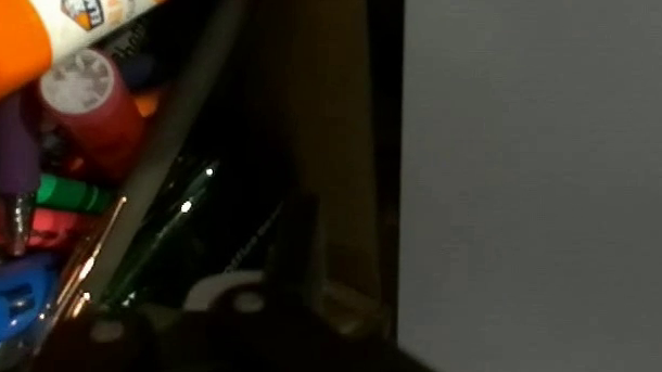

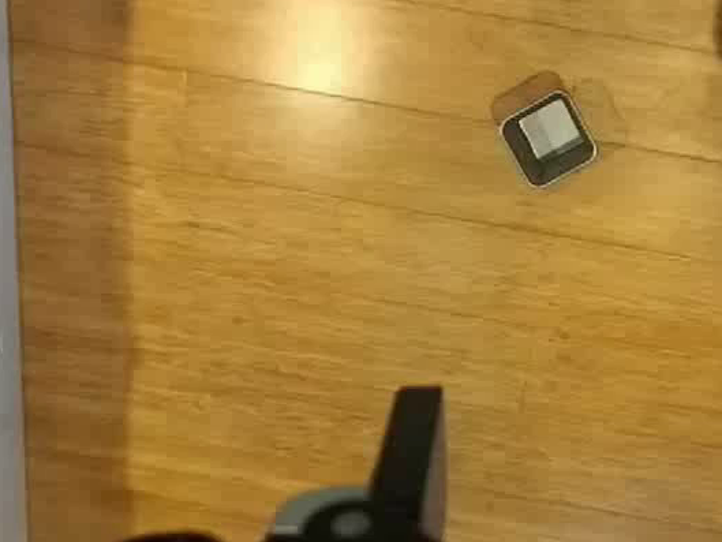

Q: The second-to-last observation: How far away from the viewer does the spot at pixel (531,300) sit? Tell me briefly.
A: It's about 17.7 cm away.
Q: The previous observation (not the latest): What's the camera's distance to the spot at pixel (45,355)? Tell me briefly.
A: That's 10.8 cm.
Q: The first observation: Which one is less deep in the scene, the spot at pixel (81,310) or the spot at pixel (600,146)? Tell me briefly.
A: The spot at pixel (600,146) is nearer.
